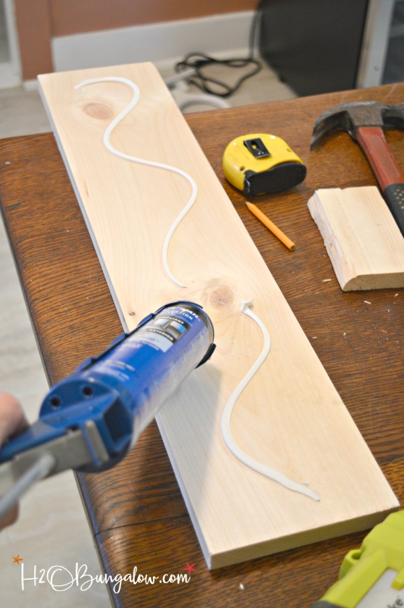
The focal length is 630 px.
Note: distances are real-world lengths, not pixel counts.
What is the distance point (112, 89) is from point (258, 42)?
175cm

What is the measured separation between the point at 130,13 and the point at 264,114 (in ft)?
4.97

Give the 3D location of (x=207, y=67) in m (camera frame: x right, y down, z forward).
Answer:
(0.02, -0.95, 2.55)

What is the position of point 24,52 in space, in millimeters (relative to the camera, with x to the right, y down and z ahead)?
(-640, -909, 2277)

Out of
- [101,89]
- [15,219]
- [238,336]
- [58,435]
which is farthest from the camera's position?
[101,89]

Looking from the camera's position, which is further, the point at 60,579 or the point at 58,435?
the point at 60,579

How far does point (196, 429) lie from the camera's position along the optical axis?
0.64 metres

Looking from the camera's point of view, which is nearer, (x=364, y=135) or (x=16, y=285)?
(x=364, y=135)

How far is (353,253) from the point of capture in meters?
0.83

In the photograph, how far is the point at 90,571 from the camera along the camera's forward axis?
124 cm

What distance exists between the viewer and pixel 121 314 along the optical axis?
76 centimetres

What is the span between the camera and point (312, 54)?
2.22m

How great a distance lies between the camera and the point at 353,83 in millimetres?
2021

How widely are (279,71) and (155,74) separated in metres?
1.54

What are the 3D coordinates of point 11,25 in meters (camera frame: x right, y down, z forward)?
(-0.67, -0.98, 2.22)

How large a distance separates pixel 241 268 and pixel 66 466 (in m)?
0.41

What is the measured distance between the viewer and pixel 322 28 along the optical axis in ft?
6.90

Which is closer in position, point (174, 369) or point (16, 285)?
point (174, 369)

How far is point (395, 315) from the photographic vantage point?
0.80 meters

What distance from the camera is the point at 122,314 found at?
747 mm

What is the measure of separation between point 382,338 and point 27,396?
97cm

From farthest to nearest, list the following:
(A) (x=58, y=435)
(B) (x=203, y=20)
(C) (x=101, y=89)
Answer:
(B) (x=203, y=20), (C) (x=101, y=89), (A) (x=58, y=435)

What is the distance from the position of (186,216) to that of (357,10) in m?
1.35
